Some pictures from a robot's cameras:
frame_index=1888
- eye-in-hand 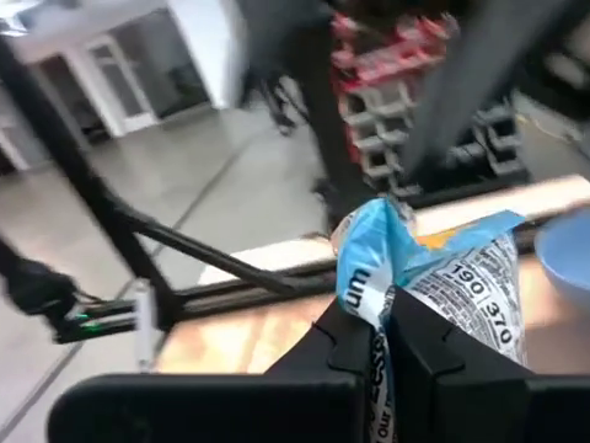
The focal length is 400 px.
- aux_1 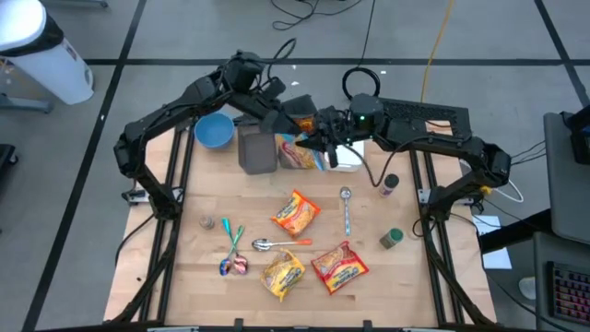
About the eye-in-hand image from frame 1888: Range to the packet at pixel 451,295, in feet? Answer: 0.3
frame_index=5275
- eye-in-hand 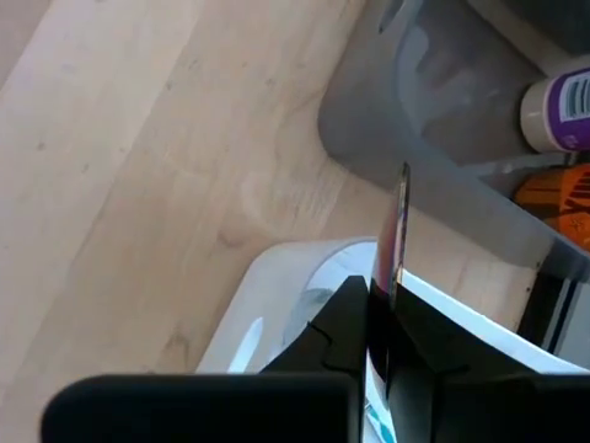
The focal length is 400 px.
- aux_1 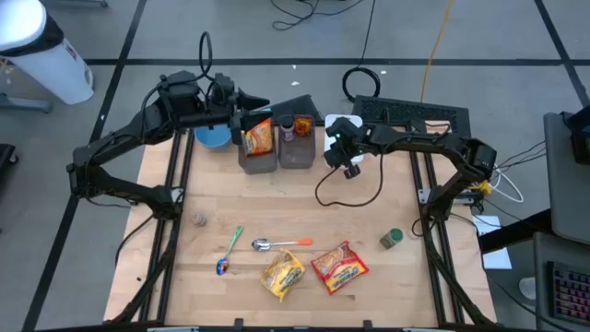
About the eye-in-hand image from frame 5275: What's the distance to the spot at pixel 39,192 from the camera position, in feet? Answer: 0.5
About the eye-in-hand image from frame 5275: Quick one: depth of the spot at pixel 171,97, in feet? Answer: 0.6
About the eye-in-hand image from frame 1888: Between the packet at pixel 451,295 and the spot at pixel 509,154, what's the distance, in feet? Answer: 7.3
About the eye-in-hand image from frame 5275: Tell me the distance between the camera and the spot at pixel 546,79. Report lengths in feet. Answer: 0.8
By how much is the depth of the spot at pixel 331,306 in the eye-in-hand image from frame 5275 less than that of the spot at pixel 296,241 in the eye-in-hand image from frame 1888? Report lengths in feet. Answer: 2.4
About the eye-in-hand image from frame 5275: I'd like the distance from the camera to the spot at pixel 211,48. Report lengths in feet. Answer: 0.6
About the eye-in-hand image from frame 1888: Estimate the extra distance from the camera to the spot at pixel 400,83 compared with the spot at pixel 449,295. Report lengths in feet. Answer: 6.2
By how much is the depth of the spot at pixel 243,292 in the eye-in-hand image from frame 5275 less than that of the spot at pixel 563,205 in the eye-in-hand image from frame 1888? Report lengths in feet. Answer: 1.4
